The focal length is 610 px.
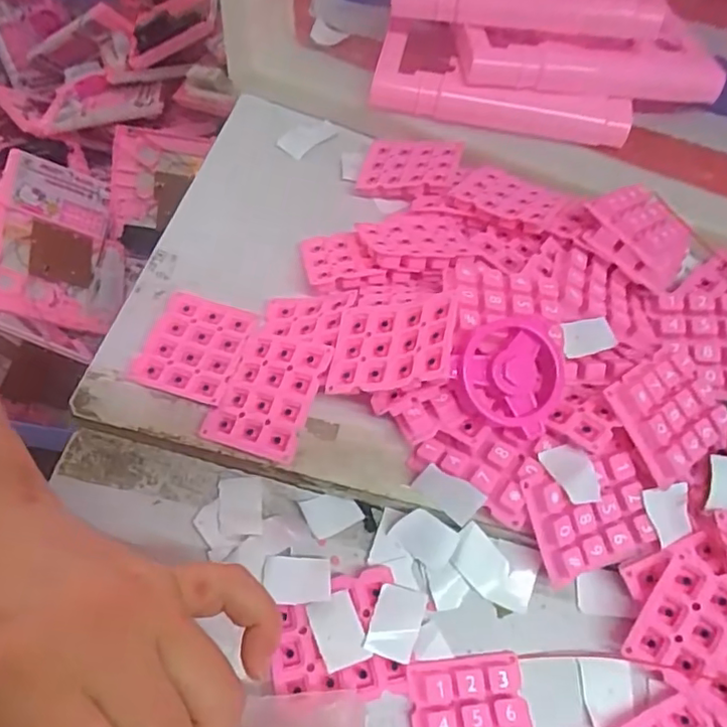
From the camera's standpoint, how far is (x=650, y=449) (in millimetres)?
270

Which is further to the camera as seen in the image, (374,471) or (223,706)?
(374,471)

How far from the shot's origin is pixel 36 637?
0.515 ft

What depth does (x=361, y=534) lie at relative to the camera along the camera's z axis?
286 millimetres

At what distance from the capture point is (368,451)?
29.4 centimetres

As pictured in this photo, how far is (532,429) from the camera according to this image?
277 millimetres

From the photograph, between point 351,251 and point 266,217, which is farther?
point 266,217

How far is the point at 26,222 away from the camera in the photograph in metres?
0.695

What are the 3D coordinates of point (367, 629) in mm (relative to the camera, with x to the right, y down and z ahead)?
(1, 113, 254)

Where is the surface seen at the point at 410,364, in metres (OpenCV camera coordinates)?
(0.020, 0.000, 0.269)

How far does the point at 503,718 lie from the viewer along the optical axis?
24.4cm

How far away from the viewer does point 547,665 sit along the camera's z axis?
262 millimetres

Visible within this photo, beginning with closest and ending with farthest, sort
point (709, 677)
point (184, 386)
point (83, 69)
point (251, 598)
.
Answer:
1. point (251, 598)
2. point (709, 677)
3. point (184, 386)
4. point (83, 69)

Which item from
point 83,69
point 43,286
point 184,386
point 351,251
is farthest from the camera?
point 83,69

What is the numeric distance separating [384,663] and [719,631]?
136 millimetres

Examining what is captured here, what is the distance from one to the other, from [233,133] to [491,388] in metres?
0.264

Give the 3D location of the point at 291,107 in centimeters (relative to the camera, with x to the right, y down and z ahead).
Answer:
(-5.2, -18.2, 43.4)

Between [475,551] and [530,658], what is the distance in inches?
1.93

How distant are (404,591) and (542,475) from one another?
8.0 centimetres

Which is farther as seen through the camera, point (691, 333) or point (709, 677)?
point (691, 333)

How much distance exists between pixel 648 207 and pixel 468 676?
0.876 ft

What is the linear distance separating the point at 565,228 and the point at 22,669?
0.324 meters

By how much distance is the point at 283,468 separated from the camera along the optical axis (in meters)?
0.285
